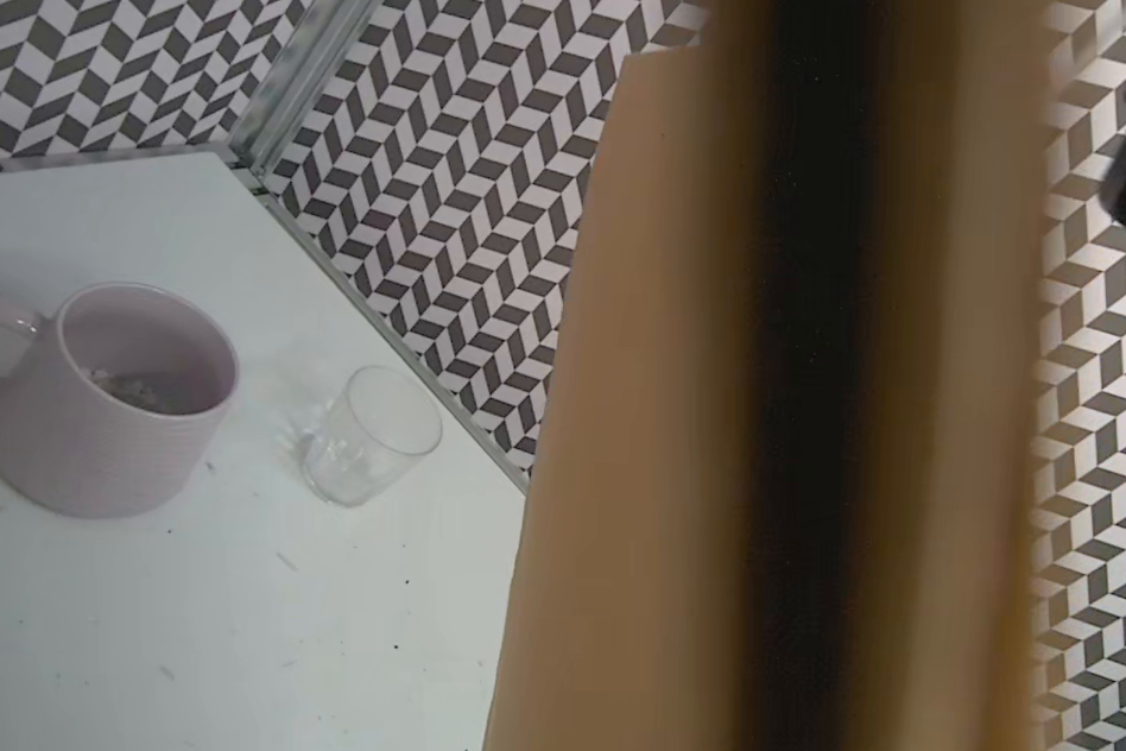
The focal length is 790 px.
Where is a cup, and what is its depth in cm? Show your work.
Location: (101, 417)
Opposite edges: (74, 295), (87, 517)
Span in the image = sqrt((87 - 74)^2 + (517 - 295)^2) = 222 px
Actual span: about 11.5 cm
Distance from the camera = focal length * actual span / span in the image = 790 * 11.5 / 222 = 40.9 cm
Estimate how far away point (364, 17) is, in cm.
67.6
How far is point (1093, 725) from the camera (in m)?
0.736
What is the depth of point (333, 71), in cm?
70.3
